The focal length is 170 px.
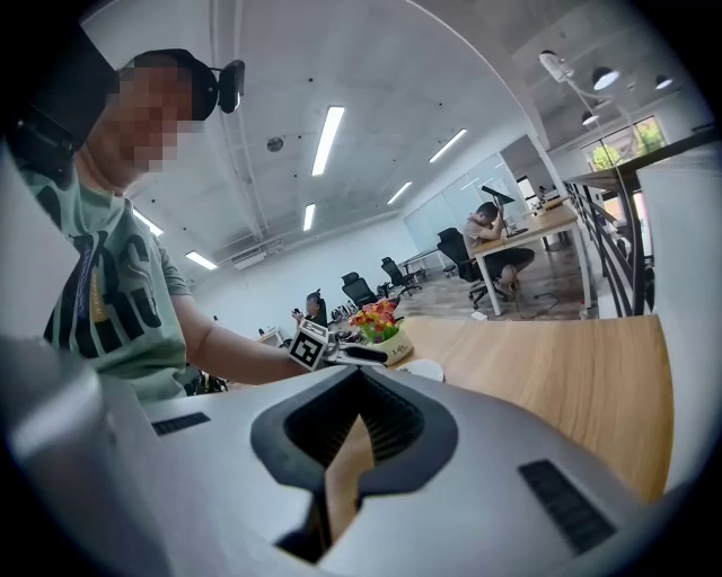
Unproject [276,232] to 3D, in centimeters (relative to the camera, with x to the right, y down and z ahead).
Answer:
(-254.9, -155.8, 464.3)

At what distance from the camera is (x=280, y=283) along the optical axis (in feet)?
15.912

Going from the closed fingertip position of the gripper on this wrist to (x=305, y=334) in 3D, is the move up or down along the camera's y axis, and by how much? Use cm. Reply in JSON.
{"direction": "down", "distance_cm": 3.6}

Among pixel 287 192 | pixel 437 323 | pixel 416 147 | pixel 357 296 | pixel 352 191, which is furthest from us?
pixel 352 191

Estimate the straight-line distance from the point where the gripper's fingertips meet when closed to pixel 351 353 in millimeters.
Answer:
263

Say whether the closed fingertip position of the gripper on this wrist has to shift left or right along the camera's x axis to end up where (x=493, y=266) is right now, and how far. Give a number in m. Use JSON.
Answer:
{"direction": "right", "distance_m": 1.344}

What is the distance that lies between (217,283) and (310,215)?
358.6 cm

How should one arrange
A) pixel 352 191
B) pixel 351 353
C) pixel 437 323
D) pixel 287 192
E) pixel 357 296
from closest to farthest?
1. pixel 351 353
2. pixel 437 323
3. pixel 357 296
4. pixel 287 192
5. pixel 352 191

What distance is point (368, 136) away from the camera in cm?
295.7

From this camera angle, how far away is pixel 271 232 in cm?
457.2

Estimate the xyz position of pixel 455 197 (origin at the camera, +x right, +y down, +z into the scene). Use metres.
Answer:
(2.714, -2.568, 4.337)

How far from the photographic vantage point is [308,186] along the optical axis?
378.1 centimetres

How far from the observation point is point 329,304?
5207 mm

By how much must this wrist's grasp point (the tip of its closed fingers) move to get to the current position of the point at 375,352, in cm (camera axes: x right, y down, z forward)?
(3.4, 9.3, 25.0)

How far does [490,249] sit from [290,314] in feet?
16.232

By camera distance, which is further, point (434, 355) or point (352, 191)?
point (352, 191)

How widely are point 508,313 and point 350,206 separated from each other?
532.9 centimetres

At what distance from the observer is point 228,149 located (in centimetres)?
152.7

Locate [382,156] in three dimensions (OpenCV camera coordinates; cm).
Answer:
(52.9, -337.8, 382.4)

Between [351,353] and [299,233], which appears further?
[299,233]

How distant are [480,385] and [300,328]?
360mm

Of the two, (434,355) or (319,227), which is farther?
(319,227)

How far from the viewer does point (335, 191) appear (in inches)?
179.51

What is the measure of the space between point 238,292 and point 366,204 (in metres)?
5.025

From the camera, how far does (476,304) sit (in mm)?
1899

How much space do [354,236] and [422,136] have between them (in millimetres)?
3626

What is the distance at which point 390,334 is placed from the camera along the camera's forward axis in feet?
1.668
